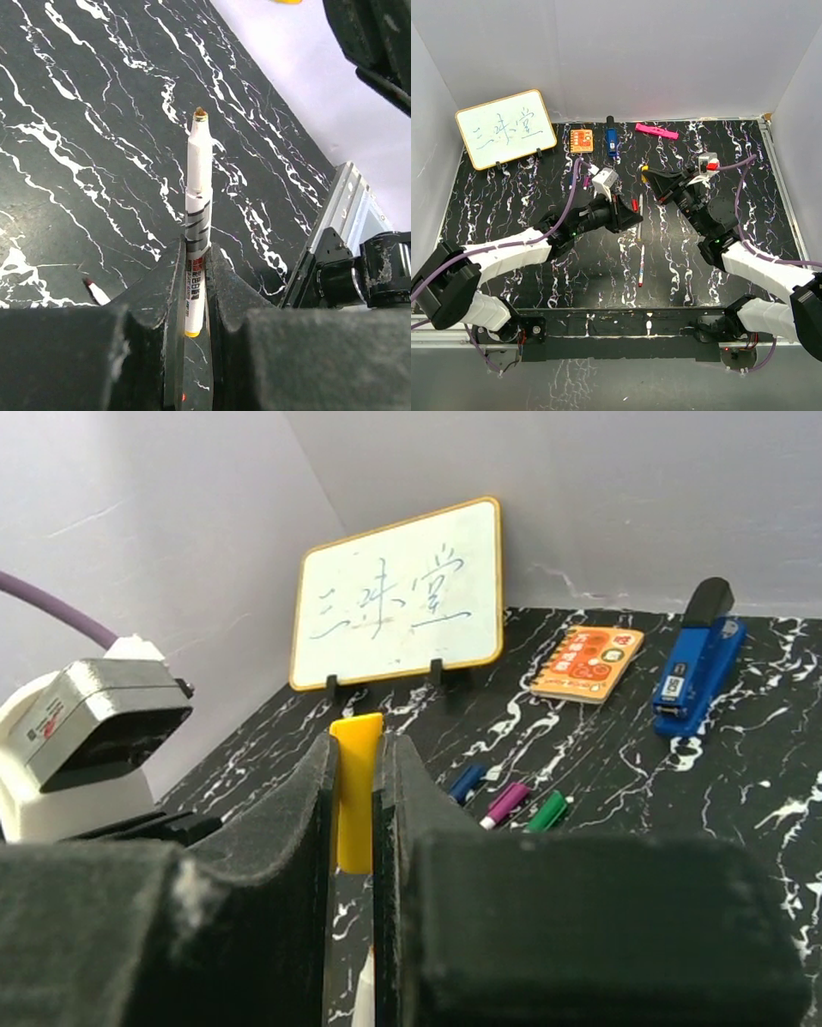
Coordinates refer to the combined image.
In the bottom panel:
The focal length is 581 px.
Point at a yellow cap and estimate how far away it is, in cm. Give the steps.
Pixel: (357, 792)
Edge pixels: (357, 717), (357, 873)
Size in the image = 873 - 717 = 156 px
Real size: about 3.8 cm
Depth = focal length * real size / size in the image = 581 * 3.8 / 156 = 14.2 cm
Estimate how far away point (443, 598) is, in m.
0.678
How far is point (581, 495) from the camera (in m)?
0.609
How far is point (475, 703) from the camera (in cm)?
61.7
